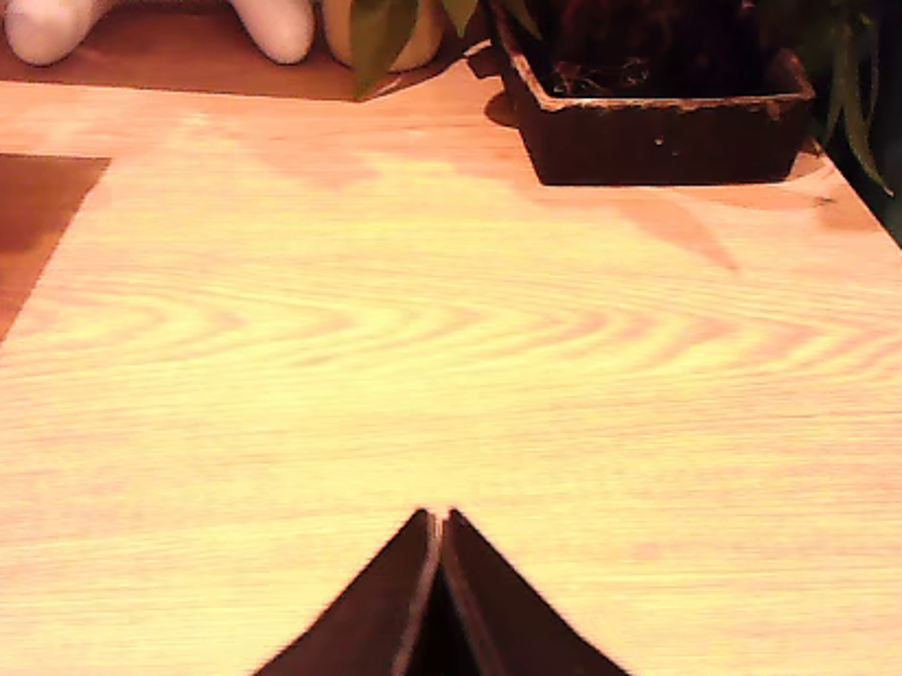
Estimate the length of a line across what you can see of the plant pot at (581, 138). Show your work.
Actual span ≈ 13.1 cm
Opposite edges: (508, 93), (807, 139)
Apparent span = √((807 - 508)² + (139 - 93)²) = 303 px
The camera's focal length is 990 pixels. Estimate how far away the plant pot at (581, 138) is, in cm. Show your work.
Depth = focal length · actual span / apparent span = 990 · 13.1 / 303 = 42.8 cm
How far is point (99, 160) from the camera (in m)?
0.448
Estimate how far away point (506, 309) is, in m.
0.368
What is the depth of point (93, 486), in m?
0.294
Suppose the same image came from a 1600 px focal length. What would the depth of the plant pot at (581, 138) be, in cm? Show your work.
Depth = focal length · actual span / apparent span = 1600 · 13.1 / 303 = 69.2 cm
